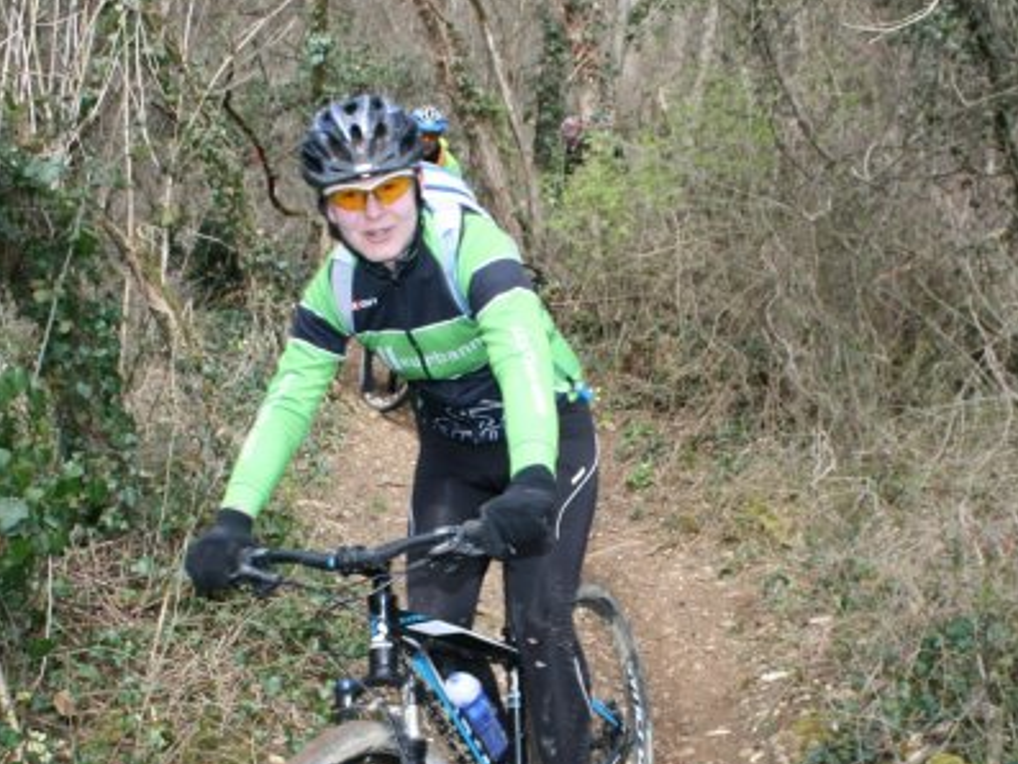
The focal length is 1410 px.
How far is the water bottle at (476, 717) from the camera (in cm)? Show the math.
Opposite edges: (451, 674), (506, 756)
Physical size ≈ 28.9 cm
Size in pixels = √((506 − 451)² + (756 − 674)²) = 99 px
Depth = focal length × physical size ÷ size in pixels = 1410 × 28.9 ÷ 99 = 411.6 cm
